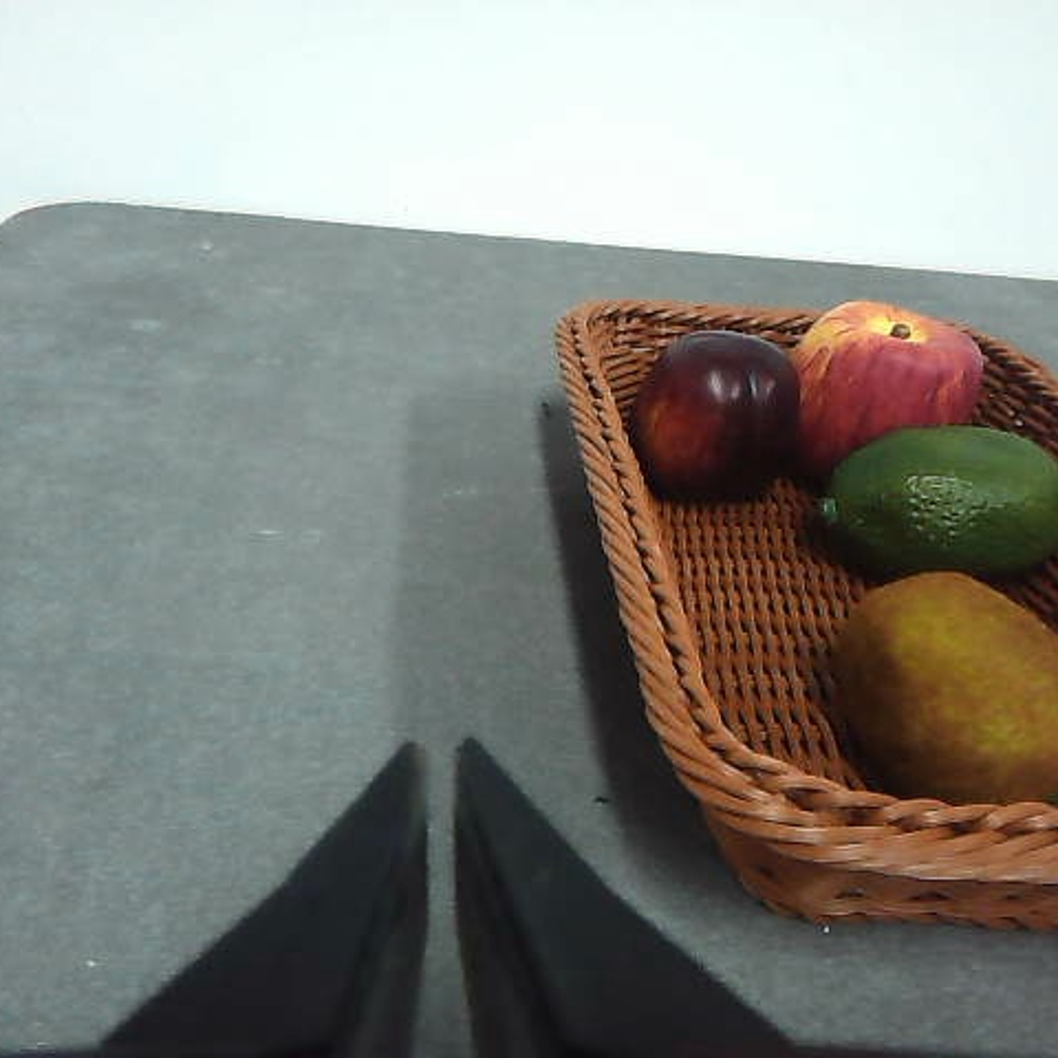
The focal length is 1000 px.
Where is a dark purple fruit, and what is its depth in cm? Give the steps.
Location: (717, 411)
Edges: (715, 331), (715, 499)
Size in pixels = 499 - 331 = 168 px
Real size ~ 6.4 cm
Distance = focal length * real size / size in pixels = 1000 * 6.4 / 168 = 38.1 cm
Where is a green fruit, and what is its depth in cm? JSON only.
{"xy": [948, 499], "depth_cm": 32.8}
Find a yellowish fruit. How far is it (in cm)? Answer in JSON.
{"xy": [970, 691], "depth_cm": 24.5}
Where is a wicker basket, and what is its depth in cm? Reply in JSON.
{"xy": [691, 664], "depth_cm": 22.9}
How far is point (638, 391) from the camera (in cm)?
40.0
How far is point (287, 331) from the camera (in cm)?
53.7
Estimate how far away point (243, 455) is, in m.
0.421
